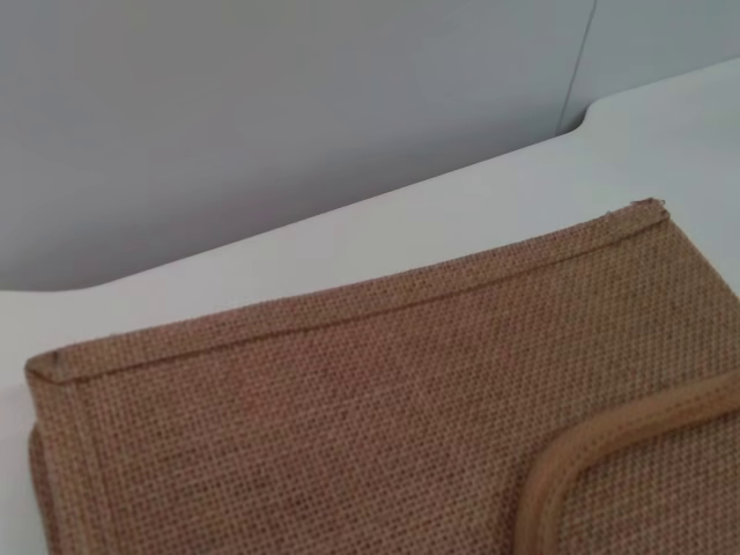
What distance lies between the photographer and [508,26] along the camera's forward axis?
39.7 cm

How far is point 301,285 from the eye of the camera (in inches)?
13.86

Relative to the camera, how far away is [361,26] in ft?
1.138

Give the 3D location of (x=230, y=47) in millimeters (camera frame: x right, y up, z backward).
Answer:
(-59, 105, -318)

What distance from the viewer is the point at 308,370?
30.7 centimetres

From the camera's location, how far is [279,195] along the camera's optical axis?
39.6 cm

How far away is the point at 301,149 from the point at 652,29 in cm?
26.9

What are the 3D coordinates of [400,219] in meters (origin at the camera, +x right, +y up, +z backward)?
(0.021, 0.034, -0.390)

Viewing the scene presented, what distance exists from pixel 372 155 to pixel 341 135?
0.098 feet

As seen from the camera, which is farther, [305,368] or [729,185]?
[729,185]

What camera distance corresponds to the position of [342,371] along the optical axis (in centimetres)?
30.9

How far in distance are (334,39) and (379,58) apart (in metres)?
0.032

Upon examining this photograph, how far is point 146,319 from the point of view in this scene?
0.331m

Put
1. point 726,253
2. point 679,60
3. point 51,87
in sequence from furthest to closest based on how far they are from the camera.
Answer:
point 679,60 > point 726,253 > point 51,87

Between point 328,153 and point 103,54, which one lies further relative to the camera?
point 328,153

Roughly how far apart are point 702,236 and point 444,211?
0.144 m

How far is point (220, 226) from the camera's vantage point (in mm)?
388
